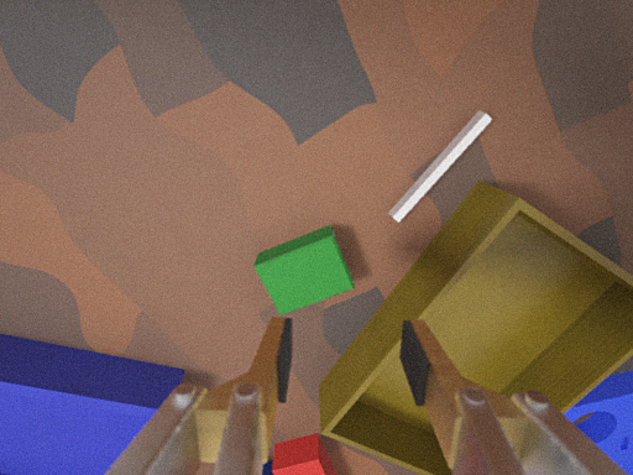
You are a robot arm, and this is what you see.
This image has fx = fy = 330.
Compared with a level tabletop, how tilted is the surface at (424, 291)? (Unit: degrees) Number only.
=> 90
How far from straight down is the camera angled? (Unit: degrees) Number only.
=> 22
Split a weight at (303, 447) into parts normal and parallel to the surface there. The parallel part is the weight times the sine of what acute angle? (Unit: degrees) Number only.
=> 90
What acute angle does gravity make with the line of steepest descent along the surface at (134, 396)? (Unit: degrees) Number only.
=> 0
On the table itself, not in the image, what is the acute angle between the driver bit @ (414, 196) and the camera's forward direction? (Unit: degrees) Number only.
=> 42
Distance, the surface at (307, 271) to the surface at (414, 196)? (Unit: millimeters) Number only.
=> 78
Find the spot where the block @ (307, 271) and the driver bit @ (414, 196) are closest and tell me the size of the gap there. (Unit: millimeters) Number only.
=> 36
